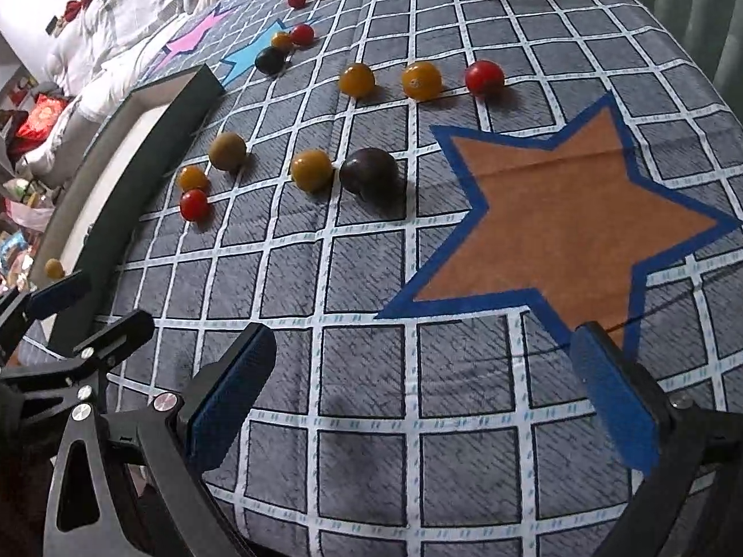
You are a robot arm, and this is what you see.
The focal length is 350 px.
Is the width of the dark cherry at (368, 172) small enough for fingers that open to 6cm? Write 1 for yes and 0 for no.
1
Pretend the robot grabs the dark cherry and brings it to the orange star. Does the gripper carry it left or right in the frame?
right
